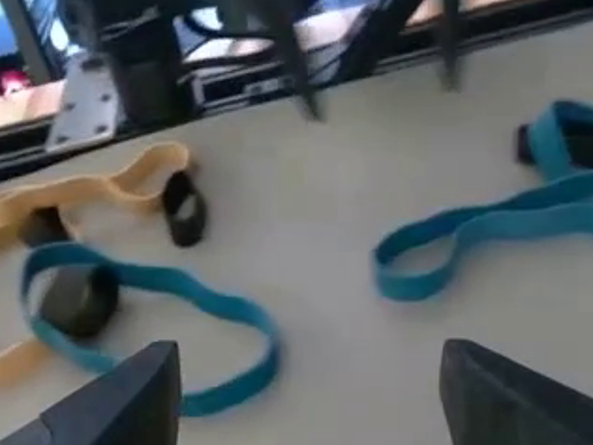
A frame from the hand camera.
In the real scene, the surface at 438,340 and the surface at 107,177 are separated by 0.231 m, point to point.
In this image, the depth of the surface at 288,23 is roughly 0.218 m.
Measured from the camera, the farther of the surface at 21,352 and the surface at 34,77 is the surface at 34,77.
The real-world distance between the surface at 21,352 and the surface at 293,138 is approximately 0.221 m.
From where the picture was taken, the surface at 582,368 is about 0.244 m away.
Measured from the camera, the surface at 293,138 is 0.416 m away.
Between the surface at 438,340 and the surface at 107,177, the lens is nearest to the surface at 438,340.
